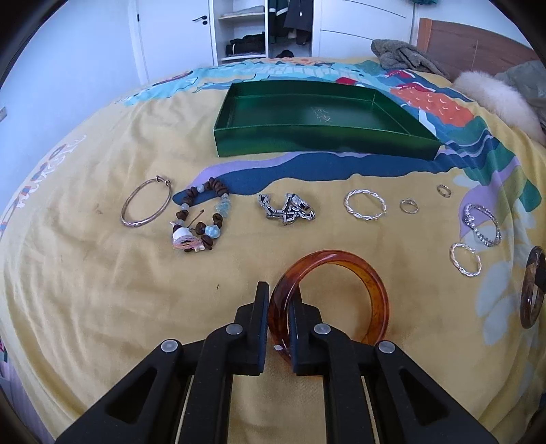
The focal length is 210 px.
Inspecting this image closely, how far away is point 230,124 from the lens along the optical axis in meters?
0.268

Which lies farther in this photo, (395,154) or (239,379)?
(395,154)

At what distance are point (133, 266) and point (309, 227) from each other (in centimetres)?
15.2

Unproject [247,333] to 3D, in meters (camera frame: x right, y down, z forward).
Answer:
(-0.012, 0.040, 0.077)

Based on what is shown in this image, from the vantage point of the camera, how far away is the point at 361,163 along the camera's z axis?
21.7cm

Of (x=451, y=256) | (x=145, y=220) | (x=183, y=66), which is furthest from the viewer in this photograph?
(x=183, y=66)

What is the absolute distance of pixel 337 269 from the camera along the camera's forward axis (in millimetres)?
143

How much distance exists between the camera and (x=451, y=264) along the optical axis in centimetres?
13.4

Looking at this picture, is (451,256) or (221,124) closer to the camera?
(451,256)

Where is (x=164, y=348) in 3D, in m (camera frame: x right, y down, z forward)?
(-0.041, 0.043, 0.060)

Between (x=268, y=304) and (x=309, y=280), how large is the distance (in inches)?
1.72

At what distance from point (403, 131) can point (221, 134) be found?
0.960 feet

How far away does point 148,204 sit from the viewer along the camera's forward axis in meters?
0.189

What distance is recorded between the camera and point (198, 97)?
0.365m

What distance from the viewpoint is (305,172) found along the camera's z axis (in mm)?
200

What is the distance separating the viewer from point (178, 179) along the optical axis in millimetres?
207

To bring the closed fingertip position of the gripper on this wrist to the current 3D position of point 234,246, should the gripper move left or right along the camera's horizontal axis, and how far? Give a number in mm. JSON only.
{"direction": "left", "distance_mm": 32}

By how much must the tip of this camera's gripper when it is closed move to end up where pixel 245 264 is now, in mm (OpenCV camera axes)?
(-22, -12, 16)

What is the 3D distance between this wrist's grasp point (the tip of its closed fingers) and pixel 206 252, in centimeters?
6.2

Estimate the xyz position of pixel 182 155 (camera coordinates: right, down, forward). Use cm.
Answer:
(-11.9, -9.6, 23.1)

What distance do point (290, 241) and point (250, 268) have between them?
36 mm

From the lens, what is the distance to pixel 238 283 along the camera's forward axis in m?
0.138

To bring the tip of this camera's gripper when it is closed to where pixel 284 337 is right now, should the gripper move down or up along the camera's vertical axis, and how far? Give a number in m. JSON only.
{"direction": "down", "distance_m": 0.019}

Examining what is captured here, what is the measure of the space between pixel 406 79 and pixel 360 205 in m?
0.674

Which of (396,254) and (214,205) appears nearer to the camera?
(396,254)

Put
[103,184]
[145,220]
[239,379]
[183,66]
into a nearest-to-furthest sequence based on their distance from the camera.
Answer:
[239,379] < [145,220] < [103,184] < [183,66]

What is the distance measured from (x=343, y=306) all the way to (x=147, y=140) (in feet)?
1.122
